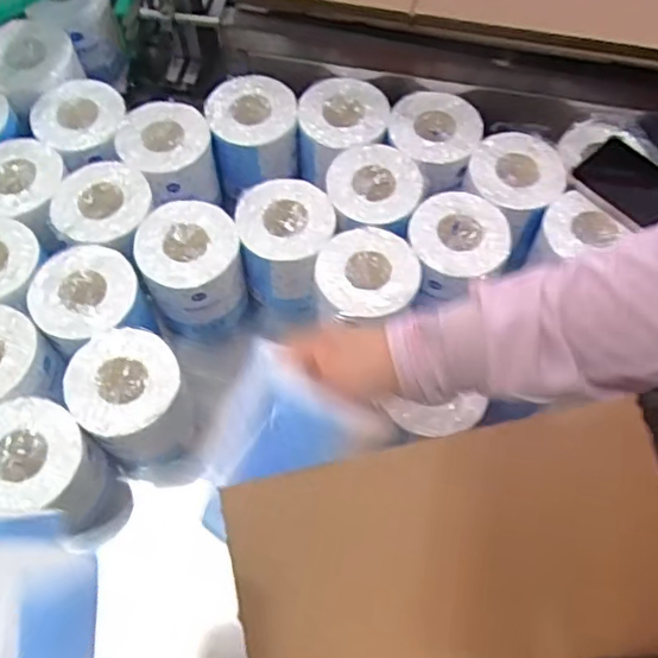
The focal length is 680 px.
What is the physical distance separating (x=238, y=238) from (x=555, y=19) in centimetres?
38.2

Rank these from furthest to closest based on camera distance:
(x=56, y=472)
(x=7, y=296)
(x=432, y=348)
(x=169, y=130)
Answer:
(x=169, y=130)
(x=7, y=296)
(x=56, y=472)
(x=432, y=348)

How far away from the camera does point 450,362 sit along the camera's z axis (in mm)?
421

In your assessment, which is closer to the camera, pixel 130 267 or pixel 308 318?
pixel 130 267

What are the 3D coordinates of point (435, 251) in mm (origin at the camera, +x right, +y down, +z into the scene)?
(102, -75, 650)

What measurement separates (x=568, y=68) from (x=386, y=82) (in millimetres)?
189

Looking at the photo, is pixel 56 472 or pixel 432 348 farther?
pixel 56 472

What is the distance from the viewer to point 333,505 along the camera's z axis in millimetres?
295

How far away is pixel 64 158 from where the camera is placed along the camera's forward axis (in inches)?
27.81

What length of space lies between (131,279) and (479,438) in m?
0.43

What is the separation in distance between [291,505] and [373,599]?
5.3cm

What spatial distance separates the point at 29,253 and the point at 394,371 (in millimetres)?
390

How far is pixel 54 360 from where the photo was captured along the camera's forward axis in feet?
2.05

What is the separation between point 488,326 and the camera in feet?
1.34

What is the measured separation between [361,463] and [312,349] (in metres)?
0.18

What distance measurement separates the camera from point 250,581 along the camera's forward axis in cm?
29.6

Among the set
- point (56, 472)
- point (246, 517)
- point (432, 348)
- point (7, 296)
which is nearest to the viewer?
point (246, 517)

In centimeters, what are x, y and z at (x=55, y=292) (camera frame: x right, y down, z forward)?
(-25.0, -3.3, 61.6)

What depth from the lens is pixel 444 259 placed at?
647mm

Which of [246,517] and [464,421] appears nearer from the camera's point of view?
[246,517]

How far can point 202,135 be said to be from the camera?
70.8cm

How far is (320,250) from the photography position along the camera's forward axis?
64.9 centimetres

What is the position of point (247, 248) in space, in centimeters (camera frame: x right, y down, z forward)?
(-7.9, -7.8, 65.6)
